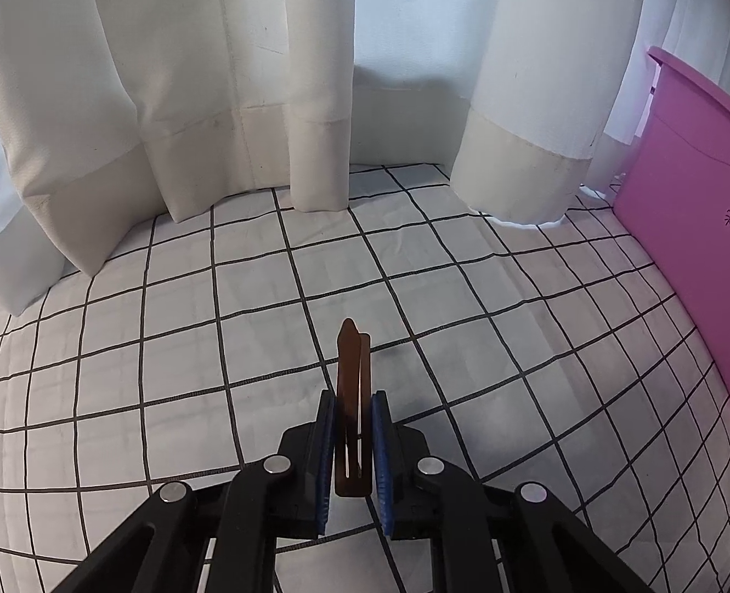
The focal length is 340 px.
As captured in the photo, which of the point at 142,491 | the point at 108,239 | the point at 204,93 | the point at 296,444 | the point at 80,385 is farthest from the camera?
the point at 108,239

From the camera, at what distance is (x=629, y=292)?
8.37 inches

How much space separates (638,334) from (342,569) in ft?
0.797

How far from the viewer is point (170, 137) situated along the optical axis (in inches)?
6.62

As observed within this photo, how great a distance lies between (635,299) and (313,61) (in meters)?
0.280

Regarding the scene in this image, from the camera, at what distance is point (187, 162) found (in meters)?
0.188

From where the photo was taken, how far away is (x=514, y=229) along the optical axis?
0.236 m

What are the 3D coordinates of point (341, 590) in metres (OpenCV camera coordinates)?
(-0.008, 0.116, 0.096)

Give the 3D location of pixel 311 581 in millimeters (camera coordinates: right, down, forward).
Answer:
(-20, 113, 97)

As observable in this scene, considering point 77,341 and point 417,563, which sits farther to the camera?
point 77,341

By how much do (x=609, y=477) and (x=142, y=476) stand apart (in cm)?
23.4

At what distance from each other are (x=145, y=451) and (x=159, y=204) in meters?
0.174

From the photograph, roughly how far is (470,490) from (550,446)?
101 mm

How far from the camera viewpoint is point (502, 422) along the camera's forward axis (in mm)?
145

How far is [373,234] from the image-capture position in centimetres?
21.5

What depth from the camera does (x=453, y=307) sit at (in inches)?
7.25

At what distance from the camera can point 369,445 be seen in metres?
0.109

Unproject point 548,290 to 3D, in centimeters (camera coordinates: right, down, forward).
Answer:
(12.2, -0.6, 20.2)

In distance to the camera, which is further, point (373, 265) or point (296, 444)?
point (373, 265)

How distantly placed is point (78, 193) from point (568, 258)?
0.348 m

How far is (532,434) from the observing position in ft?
0.462

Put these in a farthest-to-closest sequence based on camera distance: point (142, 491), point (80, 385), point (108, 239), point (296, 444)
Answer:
point (108, 239), point (80, 385), point (142, 491), point (296, 444)
